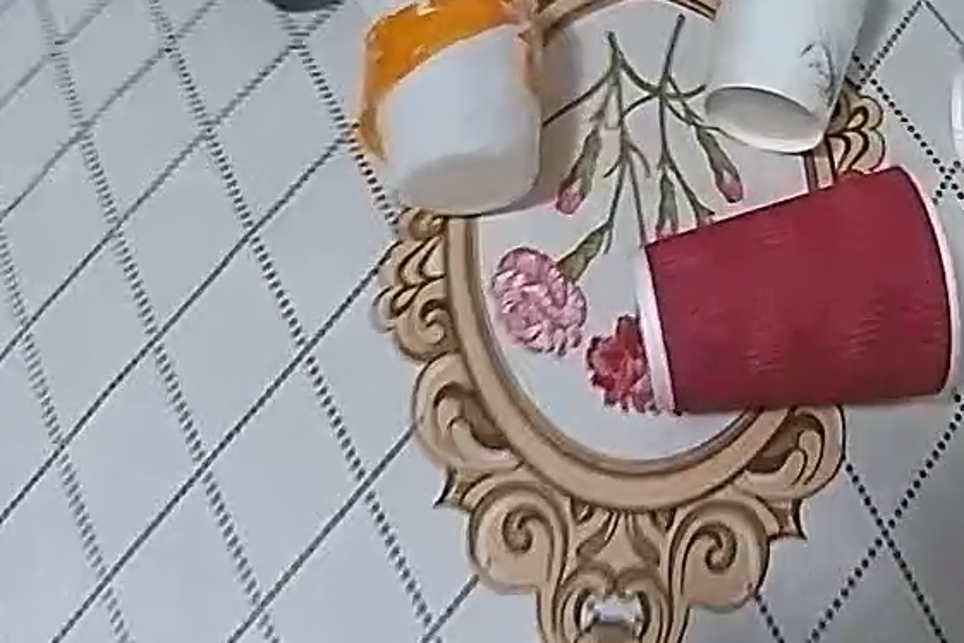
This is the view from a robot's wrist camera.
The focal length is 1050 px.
1. Is the orange-and-white cup near (451, 54) sitting left or right of the red ribbed cup near (805, 301) in the photo?
Left.
2. Which way, up or down in the image, would the red ribbed cup near (805, 301) have to slide to end up at the orange-and-white cup near (451, 54)?
Up.
3. Is the 90 mm opening of the gripper wide enough for the red ribbed cup near (805, 301)? Yes or no?
Yes.
